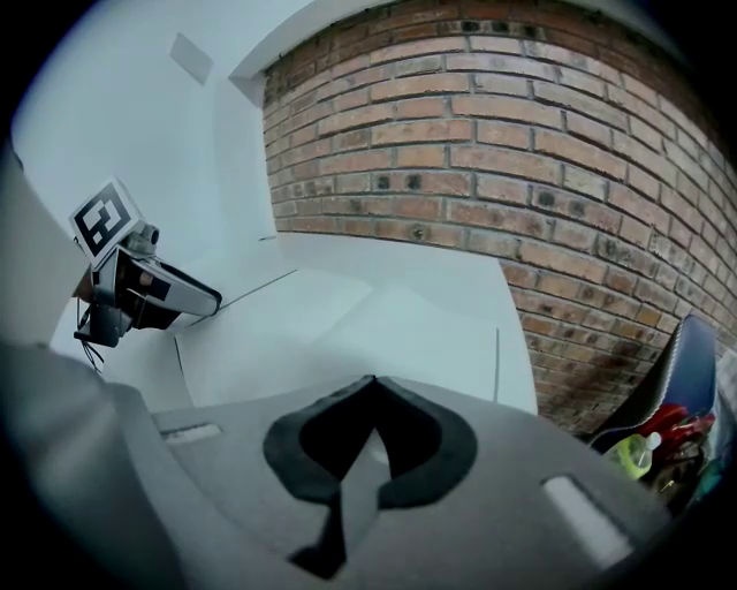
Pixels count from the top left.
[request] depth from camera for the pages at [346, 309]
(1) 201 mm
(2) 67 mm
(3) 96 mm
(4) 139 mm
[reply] (1) 201 mm
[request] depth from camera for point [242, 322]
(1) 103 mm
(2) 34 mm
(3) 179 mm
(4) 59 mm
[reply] (3) 179 mm
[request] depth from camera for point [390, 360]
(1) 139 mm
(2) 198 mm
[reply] (1) 139 mm
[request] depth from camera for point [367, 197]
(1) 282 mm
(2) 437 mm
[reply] (2) 437 mm
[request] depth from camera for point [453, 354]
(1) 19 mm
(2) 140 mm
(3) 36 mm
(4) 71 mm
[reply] (2) 140 mm
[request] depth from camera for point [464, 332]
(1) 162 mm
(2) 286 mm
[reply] (1) 162 mm
